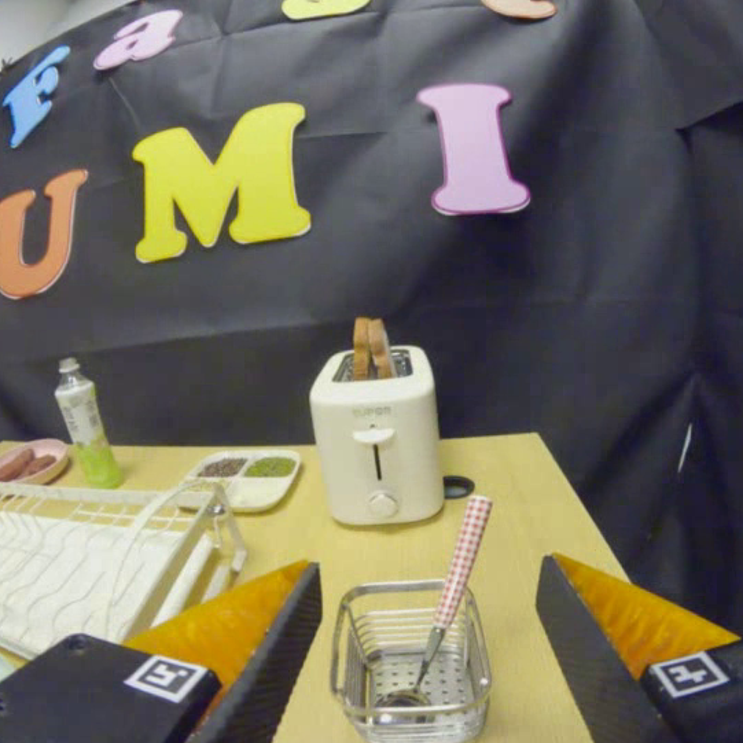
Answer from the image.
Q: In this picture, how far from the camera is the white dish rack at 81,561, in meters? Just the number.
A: 0.317
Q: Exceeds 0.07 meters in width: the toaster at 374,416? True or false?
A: True.
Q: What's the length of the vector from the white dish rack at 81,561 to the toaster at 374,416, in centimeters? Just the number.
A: 37.0
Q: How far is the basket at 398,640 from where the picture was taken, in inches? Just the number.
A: 10.2
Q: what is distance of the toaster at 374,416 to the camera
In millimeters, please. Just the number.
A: 396
